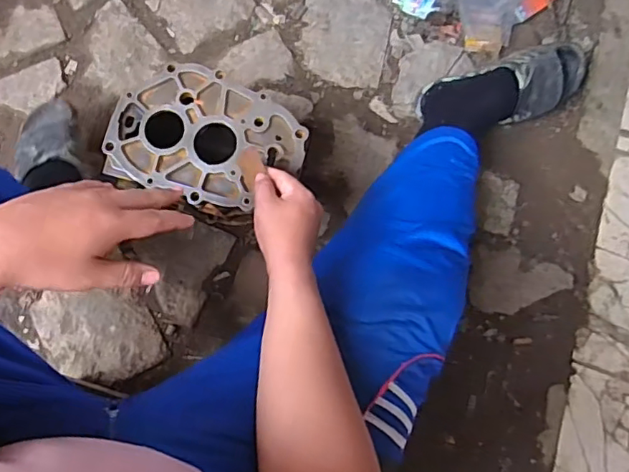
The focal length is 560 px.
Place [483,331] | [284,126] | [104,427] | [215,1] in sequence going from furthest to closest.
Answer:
[215,1] → [483,331] → [284,126] → [104,427]

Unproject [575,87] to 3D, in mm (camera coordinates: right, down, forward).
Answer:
(459, -267, 1065)

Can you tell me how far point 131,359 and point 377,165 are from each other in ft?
1.828

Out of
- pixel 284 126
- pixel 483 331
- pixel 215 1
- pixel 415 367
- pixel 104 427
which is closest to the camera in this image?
pixel 104 427

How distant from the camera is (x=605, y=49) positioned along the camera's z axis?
1.146 metres

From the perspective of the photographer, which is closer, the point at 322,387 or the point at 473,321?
the point at 322,387

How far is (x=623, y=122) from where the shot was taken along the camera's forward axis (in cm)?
112.2

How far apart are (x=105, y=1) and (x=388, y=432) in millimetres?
992

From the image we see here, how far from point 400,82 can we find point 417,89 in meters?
0.037

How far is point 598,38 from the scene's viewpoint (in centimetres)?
115.2

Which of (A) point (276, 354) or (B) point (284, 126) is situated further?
(B) point (284, 126)

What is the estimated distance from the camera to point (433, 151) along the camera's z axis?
89.4 cm

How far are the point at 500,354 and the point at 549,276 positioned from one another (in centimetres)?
15.5

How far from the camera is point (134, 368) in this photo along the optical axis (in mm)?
903

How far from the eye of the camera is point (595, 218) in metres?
1.065

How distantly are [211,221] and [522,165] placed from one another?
57.2cm

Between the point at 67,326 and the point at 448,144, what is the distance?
0.688 metres

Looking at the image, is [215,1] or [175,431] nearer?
[175,431]

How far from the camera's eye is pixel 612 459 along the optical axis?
0.966 m

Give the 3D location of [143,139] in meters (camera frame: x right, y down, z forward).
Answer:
(-0.242, -0.137, 0.768)

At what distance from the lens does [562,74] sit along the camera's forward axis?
1.030 m

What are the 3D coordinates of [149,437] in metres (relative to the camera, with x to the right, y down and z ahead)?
(-0.156, 0.189, 0.521)

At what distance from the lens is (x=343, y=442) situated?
0.493m
